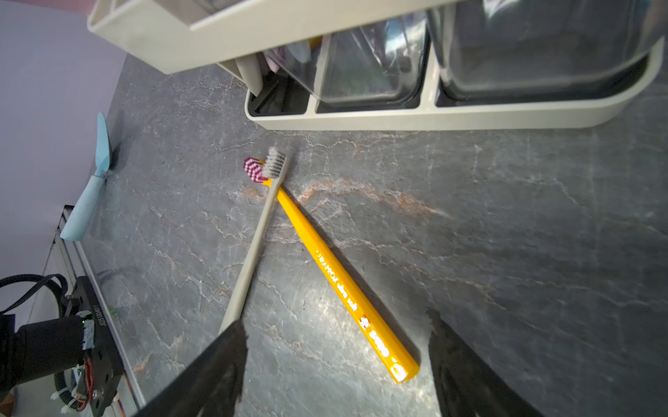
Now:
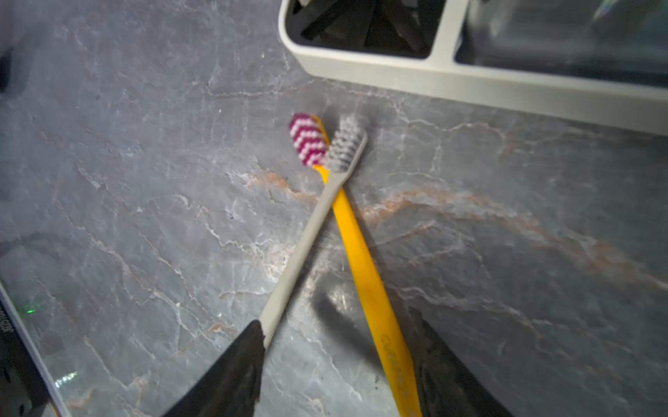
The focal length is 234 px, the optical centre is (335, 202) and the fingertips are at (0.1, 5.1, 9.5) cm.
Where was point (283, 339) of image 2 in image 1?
[256, 289]
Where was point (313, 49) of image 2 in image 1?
[260, 117]
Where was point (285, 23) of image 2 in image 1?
[247, 107]
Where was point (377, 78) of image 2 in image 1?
[292, 126]
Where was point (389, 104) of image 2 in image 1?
[303, 138]
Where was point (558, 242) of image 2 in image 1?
[384, 197]
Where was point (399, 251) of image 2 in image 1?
[312, 220]
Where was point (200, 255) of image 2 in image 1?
[213, 246]
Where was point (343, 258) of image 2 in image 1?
[285, 230]
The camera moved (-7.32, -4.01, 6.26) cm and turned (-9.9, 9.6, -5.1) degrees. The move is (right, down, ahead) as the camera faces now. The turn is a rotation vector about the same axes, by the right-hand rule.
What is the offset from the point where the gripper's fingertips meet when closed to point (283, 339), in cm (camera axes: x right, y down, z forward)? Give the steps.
Same point in image 1: (256, 289)
Lens distortion: small
Without the rotation = (256, 289) rotated by (9.9, -9.6, 5.1) degrees = (208, 241)
Shift in y = 241 - 339 = -98 px
Pixels from centre = 241 - 202 = 39 px
Depth = (focal length * move down - pixels from centre * move ahead) / shift = (234 * (-4.01) - 39 * 6.26) / (-98) = (-938.34 - 244.14) / (-98) = -1182.48 / (-98) = 12.1 cm
Right of the camera ≈ -2.7 cm
Down from the camera ≈ 6.6 cm
From the fingertips = (right, down, depth) - fingertips = (-2.7, 6.6, 12.1) - (0.1, 5.1, 9.5) = (-2.8, 1.5, 2.6) cm
Would closing now pinch that exact spot? no
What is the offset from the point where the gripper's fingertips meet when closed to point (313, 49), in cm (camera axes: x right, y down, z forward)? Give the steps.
Same point in image 1: (260, 117)
Lens distortion: small
Without the rotation = (260, 117) rotated by (9.9, -9.6, 5.1) degrees = (216, 49)
Shift in x = 216 - 313 = -97 px
Pixels from centre = 216 - 335 = -119 px
Depth = (focal length * move right - pixels from centre * move ahead) / shift = (234 * (-7.32) - (-119) * 6.26) / (-97) = (-1712.88 - (-744.94)) / (-97) = -967.94 / (-97) = 10.0 cm
Right of the camera ≈ -0.9 cm
Down from the camera ≈ -6.1 cm
From the fingertips = (right, down, depth) - fingertips = (-0.9, -6.1, 10.0) - (0.1, 5.1, 9.5) = (-1.0, -11.2, 0.5) cm
Would closing now pinch that exact spot? no
